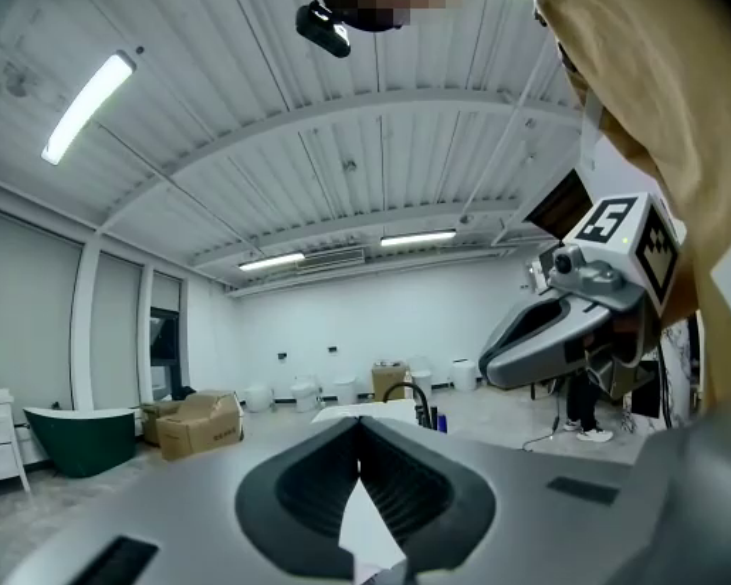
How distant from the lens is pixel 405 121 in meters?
1.718

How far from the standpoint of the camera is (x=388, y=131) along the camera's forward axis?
181.3 cm

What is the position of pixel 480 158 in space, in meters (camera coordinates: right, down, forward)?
(1.351, -1.601, 2.194)

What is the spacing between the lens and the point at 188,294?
323.7 centimetres

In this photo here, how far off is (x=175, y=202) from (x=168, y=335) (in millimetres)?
2339

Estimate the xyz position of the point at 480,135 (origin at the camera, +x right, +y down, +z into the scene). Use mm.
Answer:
(1204, -1665, 1876)

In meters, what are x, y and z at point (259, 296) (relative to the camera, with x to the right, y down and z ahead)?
(-2.428, 0.050, 4.576)

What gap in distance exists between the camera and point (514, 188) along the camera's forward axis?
9.004ft

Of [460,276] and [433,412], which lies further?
[460,276]

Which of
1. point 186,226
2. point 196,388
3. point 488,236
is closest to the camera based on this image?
point 186,226

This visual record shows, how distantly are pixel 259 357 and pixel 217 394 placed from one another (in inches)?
89.22

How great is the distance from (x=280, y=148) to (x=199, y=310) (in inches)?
131.74

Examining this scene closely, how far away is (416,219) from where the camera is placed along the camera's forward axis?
119.75 inches

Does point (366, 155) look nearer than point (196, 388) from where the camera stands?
Yes

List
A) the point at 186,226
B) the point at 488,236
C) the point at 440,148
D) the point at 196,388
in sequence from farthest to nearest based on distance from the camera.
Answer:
the point at 488,236, the point at 196,388, the point at 186,226, the point at 440,148

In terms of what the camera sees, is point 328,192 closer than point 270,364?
Yes

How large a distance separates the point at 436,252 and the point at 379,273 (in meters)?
1.249

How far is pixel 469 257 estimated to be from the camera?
418.5 cm

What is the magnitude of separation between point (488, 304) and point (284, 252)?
420.5 centimetres

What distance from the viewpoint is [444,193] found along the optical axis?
2853 millimetres

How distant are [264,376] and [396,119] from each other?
15.966 ft

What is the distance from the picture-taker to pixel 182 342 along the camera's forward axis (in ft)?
9.842

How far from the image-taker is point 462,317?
4.195 metres
